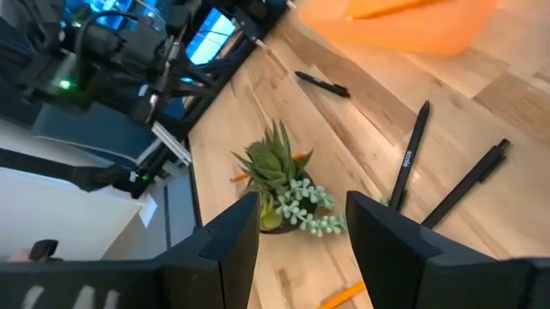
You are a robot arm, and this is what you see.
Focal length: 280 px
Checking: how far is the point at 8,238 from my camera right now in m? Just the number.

2.66

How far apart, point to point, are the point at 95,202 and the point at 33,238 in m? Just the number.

0.69

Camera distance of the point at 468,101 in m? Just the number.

0.28

